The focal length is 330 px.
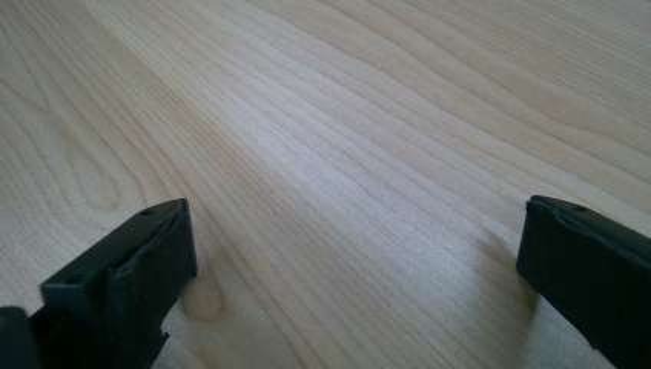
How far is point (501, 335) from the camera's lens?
87 mm

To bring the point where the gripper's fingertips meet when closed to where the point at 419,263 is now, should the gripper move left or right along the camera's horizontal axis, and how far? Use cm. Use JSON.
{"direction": "right", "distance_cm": 1.8}

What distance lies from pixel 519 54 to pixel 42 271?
0.182 metres

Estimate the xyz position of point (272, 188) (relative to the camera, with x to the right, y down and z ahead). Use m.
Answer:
(-0.017, 0.001, 0.107)

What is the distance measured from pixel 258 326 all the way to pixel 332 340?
20 millimetres

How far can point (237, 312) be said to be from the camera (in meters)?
0.090

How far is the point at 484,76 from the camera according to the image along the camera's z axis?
0.129m

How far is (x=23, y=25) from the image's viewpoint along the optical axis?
0.144 metres

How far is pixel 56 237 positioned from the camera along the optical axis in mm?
100

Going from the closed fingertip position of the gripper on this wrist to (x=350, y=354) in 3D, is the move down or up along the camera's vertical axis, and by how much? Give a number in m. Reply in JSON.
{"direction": "down", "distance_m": 0.037}

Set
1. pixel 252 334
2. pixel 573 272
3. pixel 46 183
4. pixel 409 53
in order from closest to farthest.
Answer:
1. pixel 573 272
2. pixel 252 334
3. pixel 46 183
4. pixel 409 53

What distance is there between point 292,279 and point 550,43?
5.50 inches

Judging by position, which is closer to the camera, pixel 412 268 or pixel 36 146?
pixel 412 268

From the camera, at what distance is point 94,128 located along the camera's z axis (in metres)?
0.119

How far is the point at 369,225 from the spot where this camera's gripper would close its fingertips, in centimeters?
1.4

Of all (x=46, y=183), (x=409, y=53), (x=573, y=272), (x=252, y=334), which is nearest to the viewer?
(x=573, y=272)

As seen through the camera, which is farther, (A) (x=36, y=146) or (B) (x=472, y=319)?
(A) (x=36, y=146)

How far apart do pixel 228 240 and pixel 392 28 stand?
0.359 feet

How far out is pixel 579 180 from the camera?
10.8 centimetres

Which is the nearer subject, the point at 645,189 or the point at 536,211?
the point at 536,211

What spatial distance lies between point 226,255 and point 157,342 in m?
0.033

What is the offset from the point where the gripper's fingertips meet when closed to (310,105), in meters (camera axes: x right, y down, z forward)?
(-0.014, -0.035, 0.010)

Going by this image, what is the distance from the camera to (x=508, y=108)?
0.399ft

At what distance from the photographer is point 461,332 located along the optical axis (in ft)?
0.286

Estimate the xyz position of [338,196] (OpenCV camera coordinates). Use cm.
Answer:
(0.4, 0.4, 10.6)

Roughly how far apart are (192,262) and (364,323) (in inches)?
1.96

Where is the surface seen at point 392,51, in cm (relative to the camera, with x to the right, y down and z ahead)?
(2.7, -5.4, 13.5)
